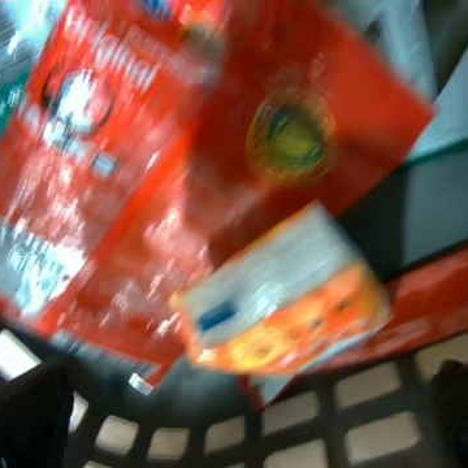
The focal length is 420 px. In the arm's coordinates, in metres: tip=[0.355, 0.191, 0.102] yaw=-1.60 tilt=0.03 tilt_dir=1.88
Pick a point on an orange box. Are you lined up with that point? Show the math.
Orange box: at (282, 293)
Where the gripper would land: (246, 331)
Gap right in the picture ≈ 0.010 m
Gap up in the picture ≈ 0.009 m
Picture right, in the arm's axes = (cos(yaw), sin(yaw)) = (cos(-1.60), sin(-1.60)) = (-0.029, -1.000)
Picture up, in the arm's axes = (-sin(yaw), cos(yaw)) = (1.000, -0.029)
Move = gap right · picture right + gap up · picture up = 0.010 · (-0.029, -1.000) + 0.009 · (1.000, -0.029) = (0.009, -0.010) m
Goal = tip + move = (0.355, 0.191) + (0.009, -0.010) = (0.364, 0.181) m
Distance to move = √(0.009² + (-0.010)²) = 0.013 m
Lined up (within 0.02 m)? 0.013 < 0.02, so yes
